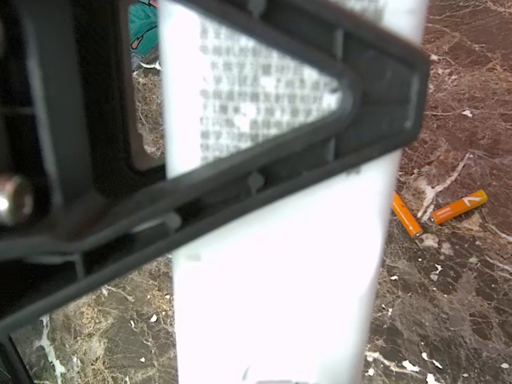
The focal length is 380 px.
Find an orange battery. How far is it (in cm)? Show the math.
Pixel: (478, 198)
Endpoints: (433, 220), (486, 194)
Span in the image = √((486 − 433)² + (220 − 194)²) = 59 px
Actual span ≈ 4.5 cm
Distance from the camera = focal length × actual span / span in the image = 380 × 4.5 / 59 = 29.0 cm
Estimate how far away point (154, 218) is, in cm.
6.3
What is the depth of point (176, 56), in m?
0.068
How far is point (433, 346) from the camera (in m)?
0.279
